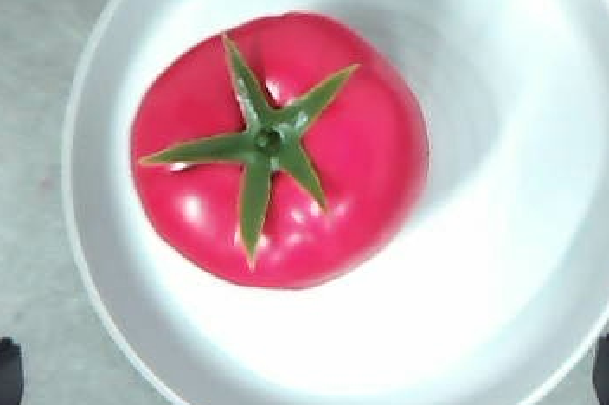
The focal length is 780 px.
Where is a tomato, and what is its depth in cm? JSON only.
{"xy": [281, 141], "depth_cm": 19.1}
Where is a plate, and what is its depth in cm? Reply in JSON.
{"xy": [395, 362], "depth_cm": 24.5}
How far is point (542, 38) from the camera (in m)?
0.236
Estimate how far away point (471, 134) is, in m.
0.244
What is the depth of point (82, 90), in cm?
26.6
